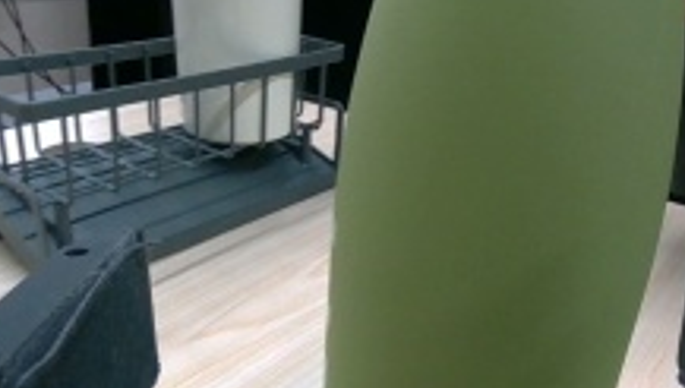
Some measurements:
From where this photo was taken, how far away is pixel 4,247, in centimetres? 40.1 cm
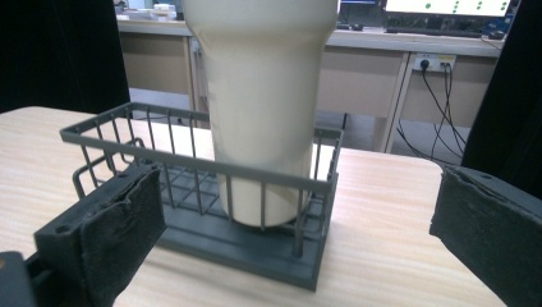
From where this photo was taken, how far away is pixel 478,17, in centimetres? 147.6 cm
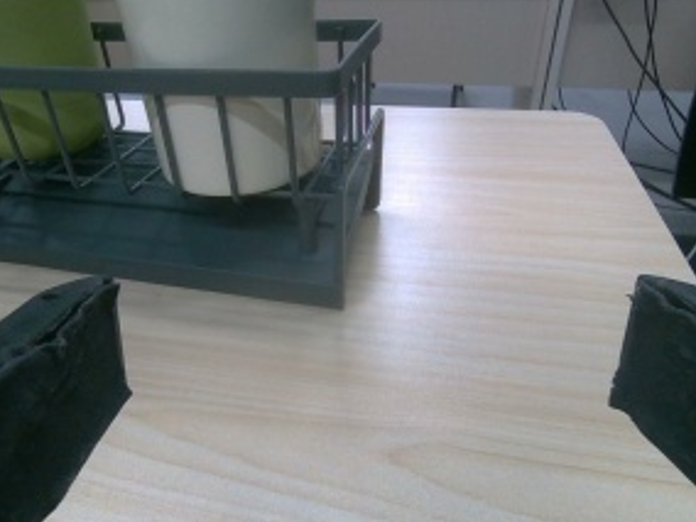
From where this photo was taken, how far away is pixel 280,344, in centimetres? 22.4 cm
